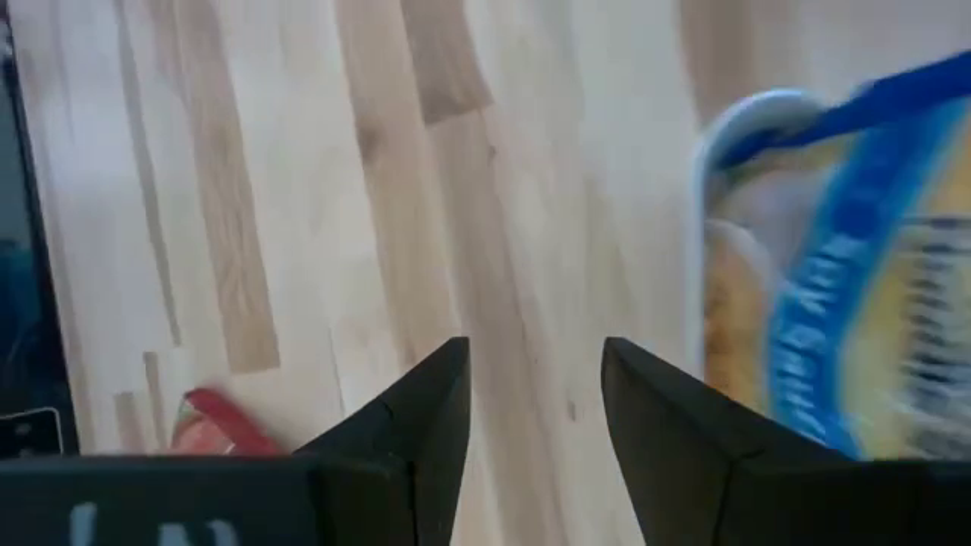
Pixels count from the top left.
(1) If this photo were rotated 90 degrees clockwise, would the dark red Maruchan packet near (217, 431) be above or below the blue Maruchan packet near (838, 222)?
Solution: above
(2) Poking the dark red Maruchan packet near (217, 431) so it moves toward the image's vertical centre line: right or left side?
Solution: left
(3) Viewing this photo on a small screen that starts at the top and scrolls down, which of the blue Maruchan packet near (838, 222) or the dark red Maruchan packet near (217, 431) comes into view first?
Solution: the blue Maruchan packet
